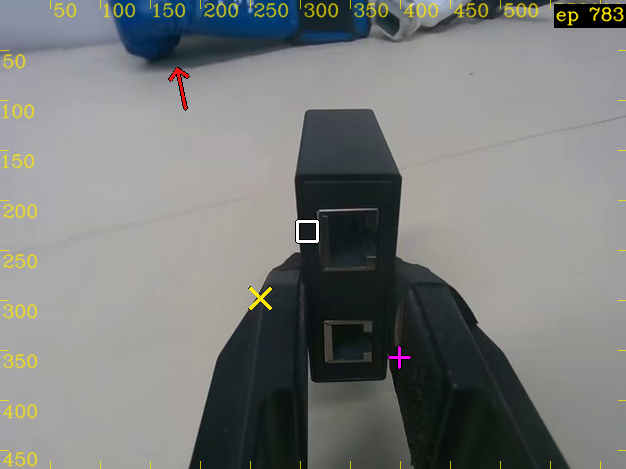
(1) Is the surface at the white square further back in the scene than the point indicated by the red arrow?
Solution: no
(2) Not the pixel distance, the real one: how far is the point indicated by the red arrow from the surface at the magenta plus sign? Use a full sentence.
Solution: The Euclidean distance from the point indicated by the red arrow to the surface at the magenta plus sign measures 41.1 cm.
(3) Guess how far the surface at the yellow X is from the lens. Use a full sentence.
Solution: The range from the camera to the surface at the yellow X is 7.3 cm.
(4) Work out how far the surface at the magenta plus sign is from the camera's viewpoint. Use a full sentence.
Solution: The distance from the camera to the surface at the magenta plus sign is 7.9 cm.
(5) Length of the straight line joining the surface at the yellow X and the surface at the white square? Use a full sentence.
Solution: The estimated distance from the surface at the white square to the surface at the yellow X is 1.6 cm.
